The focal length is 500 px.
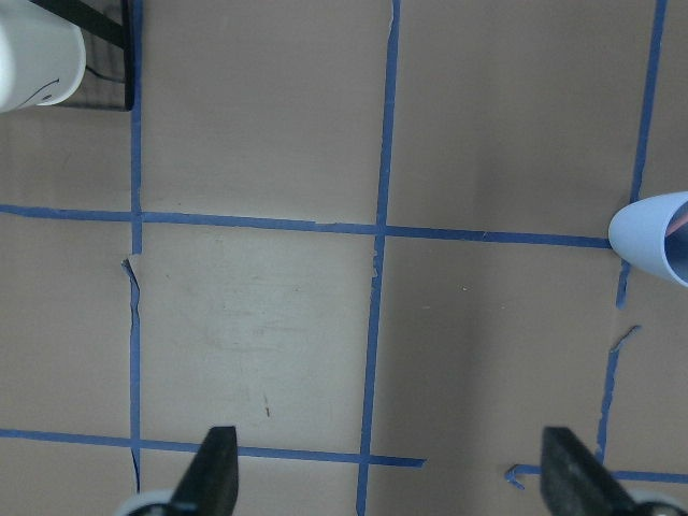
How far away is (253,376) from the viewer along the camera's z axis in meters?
0.51

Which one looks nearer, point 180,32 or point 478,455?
point 180,32

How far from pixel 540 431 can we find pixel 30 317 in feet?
1.75

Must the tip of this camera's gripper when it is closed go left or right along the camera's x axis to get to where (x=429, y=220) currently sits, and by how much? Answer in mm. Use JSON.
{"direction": "right", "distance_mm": 68}

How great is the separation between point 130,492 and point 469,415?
36.6cm

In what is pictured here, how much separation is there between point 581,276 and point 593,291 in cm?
2.0

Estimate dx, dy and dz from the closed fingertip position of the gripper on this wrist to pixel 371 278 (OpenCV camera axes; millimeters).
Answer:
(12, -39, 333)

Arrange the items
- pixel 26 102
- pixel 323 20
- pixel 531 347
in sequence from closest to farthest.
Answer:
pixel 26 102 → pixel 323 20 → pixel 531 347

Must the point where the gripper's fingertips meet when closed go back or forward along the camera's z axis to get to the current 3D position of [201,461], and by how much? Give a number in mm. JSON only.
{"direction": "back", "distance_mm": 37}

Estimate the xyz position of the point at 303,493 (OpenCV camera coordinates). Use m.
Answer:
(-0.045, 0.246, 0.524)

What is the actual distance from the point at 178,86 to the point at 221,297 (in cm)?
20.6

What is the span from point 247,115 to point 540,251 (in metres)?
0.31

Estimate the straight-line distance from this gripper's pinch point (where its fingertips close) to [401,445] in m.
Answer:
0.38

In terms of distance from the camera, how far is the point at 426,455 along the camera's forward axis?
515 mm

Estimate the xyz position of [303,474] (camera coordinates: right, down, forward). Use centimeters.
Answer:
(-4.5, 22.5, 52.1)

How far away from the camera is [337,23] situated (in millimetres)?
462

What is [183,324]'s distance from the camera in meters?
0.50

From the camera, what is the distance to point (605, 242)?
1.582 ft

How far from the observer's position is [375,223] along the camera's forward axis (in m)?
0.49

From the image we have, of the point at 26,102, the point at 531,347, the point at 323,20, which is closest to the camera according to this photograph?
the point at 26,102

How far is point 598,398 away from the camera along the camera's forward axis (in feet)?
1.65

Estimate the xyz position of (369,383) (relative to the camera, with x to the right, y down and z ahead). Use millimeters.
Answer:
(23, 125, 507)

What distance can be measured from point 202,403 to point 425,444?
233mm

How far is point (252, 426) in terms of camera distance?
1.693 ft

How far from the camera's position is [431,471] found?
0.52 m

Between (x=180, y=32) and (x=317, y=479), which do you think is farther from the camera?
(x=317, y=479)
